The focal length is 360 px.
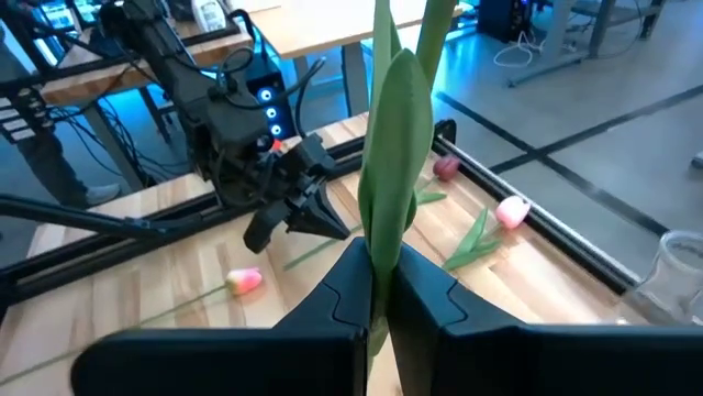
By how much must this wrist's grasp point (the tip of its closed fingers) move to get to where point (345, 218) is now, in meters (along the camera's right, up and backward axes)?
(-0.017, -0.019, -0.465)

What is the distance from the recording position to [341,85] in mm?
2820

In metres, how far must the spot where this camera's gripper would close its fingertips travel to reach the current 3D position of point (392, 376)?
0.327

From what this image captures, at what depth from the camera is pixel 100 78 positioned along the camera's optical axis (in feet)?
4.270

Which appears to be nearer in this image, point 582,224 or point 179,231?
point 179,231

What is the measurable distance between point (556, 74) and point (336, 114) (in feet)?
5.412

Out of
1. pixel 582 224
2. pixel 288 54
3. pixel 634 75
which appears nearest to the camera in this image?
pixel 288 54

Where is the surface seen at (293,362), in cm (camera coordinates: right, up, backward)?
(-0.5, -1.6, -3.4)

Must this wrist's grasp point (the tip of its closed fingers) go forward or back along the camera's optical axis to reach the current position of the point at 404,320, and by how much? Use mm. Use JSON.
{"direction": "back", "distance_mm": 29}

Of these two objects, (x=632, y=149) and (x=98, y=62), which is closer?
(x=98, y=62)

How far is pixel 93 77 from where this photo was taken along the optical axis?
51.87 inches

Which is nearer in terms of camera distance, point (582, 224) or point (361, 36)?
point (361, 36)

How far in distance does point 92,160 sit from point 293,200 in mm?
1957

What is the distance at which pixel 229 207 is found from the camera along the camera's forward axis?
0.606 meters

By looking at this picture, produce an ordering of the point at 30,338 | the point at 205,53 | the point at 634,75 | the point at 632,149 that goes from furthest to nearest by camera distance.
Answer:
1. the point at 634,75
2. the point at 632,149
3. the point at 205,53
4. the point at 30,338

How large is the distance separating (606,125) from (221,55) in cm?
211.6

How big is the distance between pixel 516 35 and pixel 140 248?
3.444 m

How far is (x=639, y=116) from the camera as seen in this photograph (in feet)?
6.842

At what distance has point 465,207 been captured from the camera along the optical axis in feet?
1.830

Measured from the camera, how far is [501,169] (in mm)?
1897

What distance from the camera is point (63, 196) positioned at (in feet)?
5.302

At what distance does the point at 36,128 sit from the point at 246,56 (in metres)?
1.480

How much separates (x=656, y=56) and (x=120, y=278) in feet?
11.487

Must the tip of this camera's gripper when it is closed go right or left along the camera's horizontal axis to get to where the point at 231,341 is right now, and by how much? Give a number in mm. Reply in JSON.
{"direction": "left", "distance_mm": 22}

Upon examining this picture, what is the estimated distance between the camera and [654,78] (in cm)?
237.6

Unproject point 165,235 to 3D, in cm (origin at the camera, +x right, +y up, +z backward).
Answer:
(-29.6, -6.6, -57.1)

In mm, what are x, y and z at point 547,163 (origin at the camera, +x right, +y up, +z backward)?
(1052, 167, -1885)
